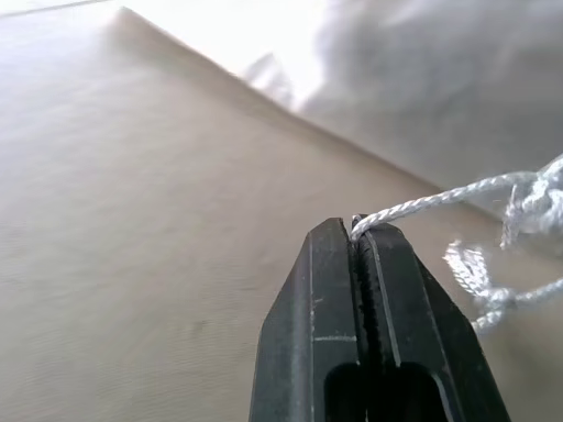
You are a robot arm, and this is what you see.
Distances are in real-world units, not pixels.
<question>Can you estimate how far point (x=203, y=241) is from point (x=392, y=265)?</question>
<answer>71 mm.</answer>
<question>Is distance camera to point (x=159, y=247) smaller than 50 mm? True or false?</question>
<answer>False.</answer>
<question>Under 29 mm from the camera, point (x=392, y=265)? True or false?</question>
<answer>False.</answer>
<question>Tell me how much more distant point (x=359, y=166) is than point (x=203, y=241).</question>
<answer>24 mm.</answer>
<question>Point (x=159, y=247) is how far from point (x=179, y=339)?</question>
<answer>30 mm.</answer>
